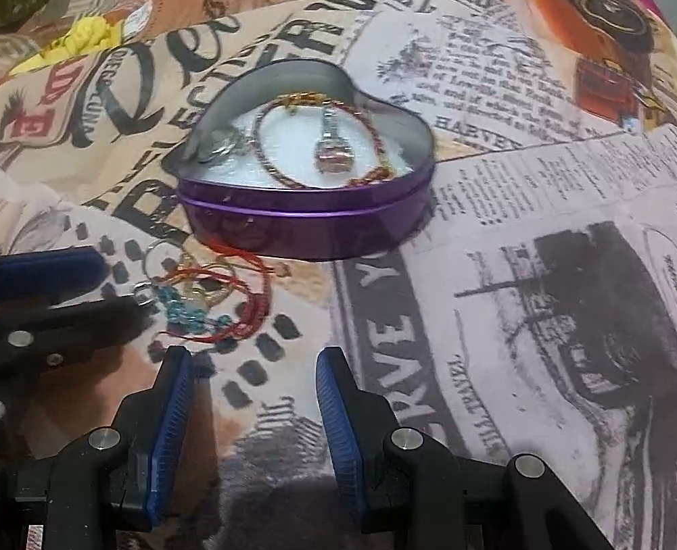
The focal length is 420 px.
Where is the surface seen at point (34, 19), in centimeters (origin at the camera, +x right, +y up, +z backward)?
(-78.8, 70.9, -75.1)

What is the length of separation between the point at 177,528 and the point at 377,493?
5.8 centimetres

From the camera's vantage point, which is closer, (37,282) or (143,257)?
(37,282)

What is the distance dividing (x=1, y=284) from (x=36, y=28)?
3.559 feet

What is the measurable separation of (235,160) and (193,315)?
0.209 ft

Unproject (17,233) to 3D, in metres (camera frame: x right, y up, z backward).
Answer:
(-0.156, 0.020, -0.160)

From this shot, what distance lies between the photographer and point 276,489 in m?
0.10

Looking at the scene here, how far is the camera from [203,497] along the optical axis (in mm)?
97

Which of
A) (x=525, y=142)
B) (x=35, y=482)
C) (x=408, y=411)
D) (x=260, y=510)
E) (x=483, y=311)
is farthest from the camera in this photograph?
(x=525, y=142)

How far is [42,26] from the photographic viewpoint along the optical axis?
72.1 centimetres

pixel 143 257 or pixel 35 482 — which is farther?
pixel 143 257

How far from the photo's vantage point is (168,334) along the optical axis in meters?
0.13

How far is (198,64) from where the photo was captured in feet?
0.89

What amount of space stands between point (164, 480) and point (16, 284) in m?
0.10

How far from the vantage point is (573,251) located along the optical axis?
15.9cm

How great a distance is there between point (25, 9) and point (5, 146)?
4.840 ft

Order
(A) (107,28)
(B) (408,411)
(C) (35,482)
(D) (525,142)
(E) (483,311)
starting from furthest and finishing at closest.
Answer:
(A) (107,28)
(D) (525,142)
(E) (483,311)
(B) (408,411)
(C) (35,482)

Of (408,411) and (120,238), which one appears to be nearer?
(408,411)

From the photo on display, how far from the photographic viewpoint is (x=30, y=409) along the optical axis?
0.10 m

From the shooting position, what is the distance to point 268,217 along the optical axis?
5.64 inches

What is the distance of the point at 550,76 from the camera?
0.729ft

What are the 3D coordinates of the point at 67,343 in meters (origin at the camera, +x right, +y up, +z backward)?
(-0.079, -0.022, -0.104)

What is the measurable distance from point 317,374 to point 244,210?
6.3cm
